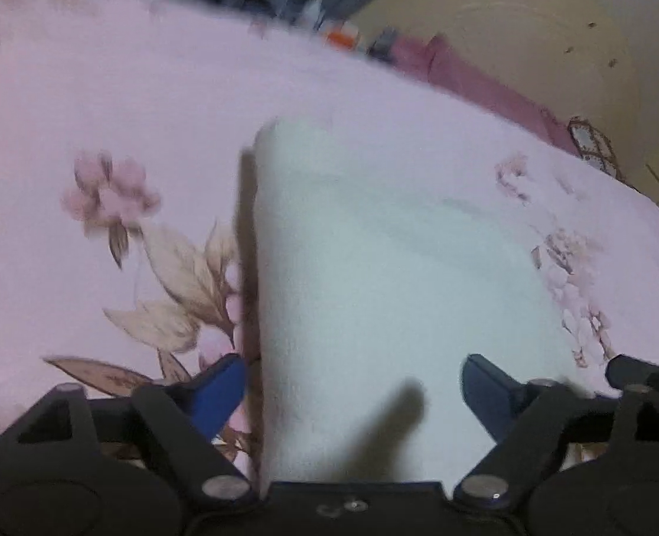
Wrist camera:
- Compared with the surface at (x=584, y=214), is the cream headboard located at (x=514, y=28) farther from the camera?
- Yes
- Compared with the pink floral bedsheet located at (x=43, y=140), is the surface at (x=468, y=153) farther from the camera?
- Yes
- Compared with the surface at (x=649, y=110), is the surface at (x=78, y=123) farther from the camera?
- No
